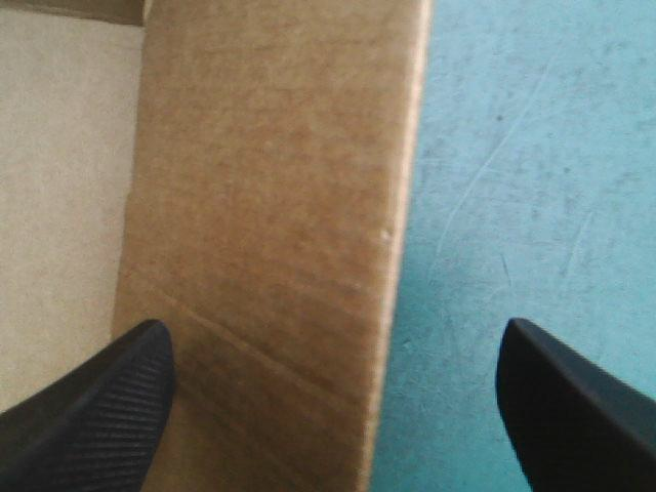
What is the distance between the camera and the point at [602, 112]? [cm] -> About 19.2 cm.
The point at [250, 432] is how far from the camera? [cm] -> About 10.5 cm.
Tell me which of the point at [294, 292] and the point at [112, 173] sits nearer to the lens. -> The point at [294, 292].
